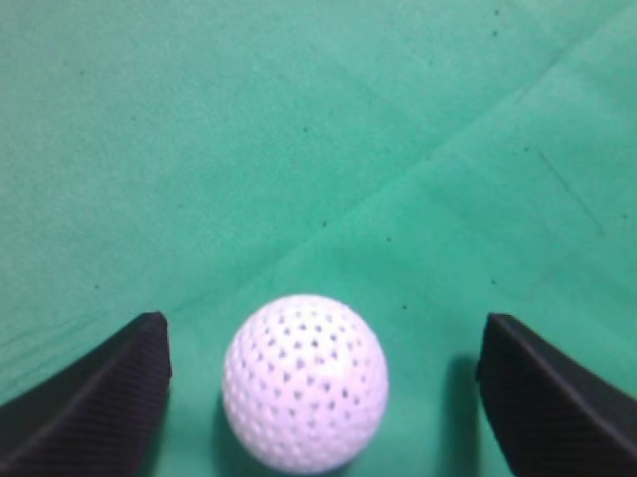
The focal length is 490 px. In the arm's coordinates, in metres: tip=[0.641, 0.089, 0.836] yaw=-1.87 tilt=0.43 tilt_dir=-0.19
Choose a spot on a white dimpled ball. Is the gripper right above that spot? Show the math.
White dimpled ball: at (306, 380)
Going straight down, the gripper lands at: (327, 350)
Offset right in the picture ≈ -0.004 m
Offset up in the picture ≈ -0.003 m
Picture right, in the arm's axes = (cos(yaw), sin(yaw)) = (cos(-1.87), sin(-1.87)) = (-0.295, -0.956)
Picture up, in the arm's axes = (-sin(yaw), cos(yaw)) = (0.956, -0.295)
Move = offset right × picture right + offset up × picture up = -0.004 × (-0.295, -0.956) + (-0.003) × (0.956, -0.295) = (-0.002, 0.005) m
Goal = tip + move = (0.641, 0.089) + (-0.002, 0.005) = (0.639, 0.094) m
Distance to move = √((-0.002)² + 0.005²) = 0.005 m
Lined up (within 0.02 m)? 0.005 < 0.02, so yes
